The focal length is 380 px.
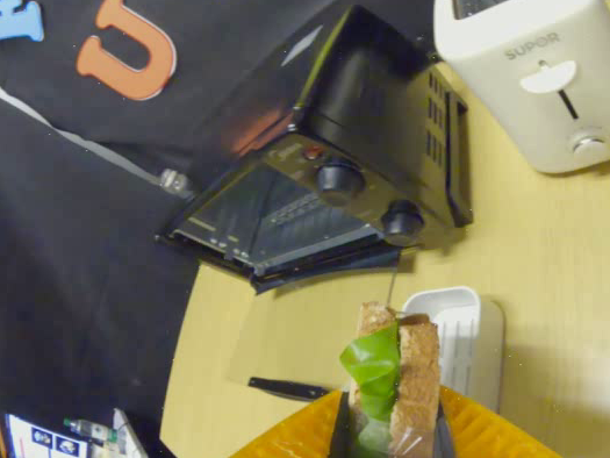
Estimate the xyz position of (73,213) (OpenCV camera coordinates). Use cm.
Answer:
(-83.1, -7.2, 113.6)

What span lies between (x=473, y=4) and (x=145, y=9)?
0.749 meters

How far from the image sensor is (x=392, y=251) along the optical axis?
35.5 centimetres

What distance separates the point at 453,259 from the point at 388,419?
0.242 m

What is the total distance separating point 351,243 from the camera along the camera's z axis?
0.389 meters

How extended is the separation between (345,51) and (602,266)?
286 mm

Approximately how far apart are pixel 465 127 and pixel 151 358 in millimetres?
1342

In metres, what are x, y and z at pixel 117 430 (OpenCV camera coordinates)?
(-0.694, 0.757, 0.991)

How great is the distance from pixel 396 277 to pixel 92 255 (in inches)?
48.21

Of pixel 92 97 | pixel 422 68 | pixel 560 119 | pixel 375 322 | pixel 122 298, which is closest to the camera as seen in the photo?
pixel 375 322

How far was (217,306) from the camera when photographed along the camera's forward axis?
31.17 inches

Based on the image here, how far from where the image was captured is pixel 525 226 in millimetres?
270

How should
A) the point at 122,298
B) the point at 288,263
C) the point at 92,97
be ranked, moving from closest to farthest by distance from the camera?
1. the point at 288,263
2. the point at 92,97
3. the point at 122,298

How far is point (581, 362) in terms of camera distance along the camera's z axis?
181mm

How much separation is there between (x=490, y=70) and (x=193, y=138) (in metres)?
0.964

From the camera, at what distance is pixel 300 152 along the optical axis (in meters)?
0.255

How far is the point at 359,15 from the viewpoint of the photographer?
1.097 ft

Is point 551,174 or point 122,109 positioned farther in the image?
point 122,109

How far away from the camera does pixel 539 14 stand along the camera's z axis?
0.492 ft

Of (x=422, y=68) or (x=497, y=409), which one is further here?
(x=422, y=68)

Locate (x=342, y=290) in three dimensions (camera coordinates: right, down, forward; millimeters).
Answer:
(44, 83, 440)

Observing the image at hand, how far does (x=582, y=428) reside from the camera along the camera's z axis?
6.06 inches

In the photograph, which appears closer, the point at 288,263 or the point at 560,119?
the point at 560,119
